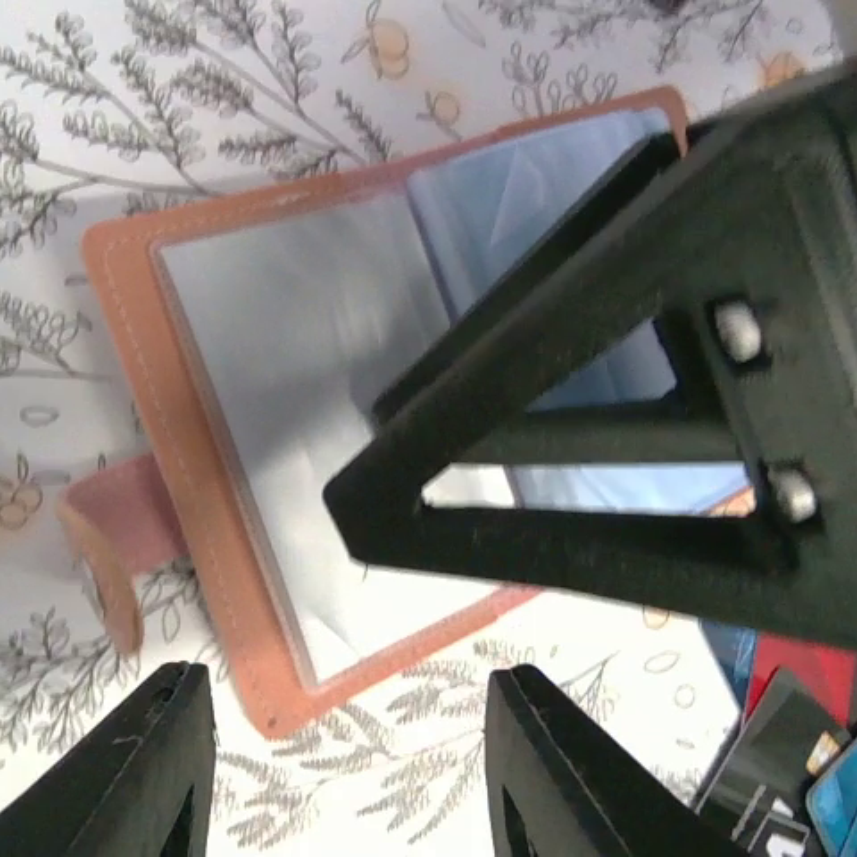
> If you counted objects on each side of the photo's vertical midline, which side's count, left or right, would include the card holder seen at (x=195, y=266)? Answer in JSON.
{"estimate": "left"}
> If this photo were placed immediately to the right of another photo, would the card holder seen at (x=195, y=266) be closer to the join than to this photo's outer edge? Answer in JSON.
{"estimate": "yes"}
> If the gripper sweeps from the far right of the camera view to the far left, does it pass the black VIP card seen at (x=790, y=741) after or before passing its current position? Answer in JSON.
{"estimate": "before"}
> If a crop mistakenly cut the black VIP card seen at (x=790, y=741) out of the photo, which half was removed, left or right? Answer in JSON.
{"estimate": "right"}
